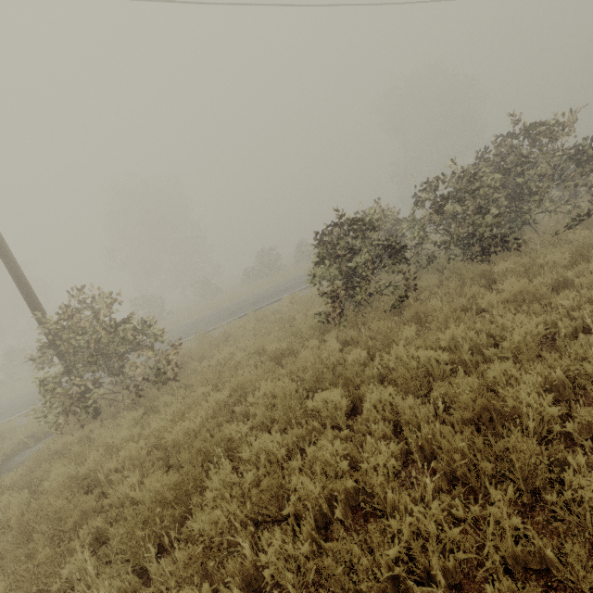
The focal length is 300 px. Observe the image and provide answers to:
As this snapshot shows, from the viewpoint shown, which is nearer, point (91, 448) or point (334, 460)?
point (334, 460)

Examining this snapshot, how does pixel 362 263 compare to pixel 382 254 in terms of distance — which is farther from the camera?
pixel 382 254

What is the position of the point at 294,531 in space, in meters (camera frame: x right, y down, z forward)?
(-0.03, 2.56, 3.23)

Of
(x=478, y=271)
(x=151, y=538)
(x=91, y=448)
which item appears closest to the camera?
(x=151, y=538)

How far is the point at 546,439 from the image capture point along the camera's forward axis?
121 inches

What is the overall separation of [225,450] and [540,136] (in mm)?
10680

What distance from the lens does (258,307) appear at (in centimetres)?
1611

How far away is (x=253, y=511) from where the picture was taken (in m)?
3.52

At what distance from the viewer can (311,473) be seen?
3529mm

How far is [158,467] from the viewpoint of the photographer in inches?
202

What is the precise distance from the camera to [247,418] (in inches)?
232

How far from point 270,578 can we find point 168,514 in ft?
6.29

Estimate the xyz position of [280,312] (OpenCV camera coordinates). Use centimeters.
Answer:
(-74, 74, 1349)

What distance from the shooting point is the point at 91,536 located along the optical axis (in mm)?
4023

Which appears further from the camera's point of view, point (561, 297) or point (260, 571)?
point (561, 297)

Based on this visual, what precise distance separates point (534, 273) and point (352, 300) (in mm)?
4324

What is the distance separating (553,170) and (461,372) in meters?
7.57

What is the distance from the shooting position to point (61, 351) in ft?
25.5

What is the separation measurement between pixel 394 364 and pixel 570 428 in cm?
224

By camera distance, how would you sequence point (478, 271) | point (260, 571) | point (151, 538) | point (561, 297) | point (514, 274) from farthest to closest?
point (478, 271) → point (514, 274) → point (561, 297) → point (151, 538) → point (260, 571)
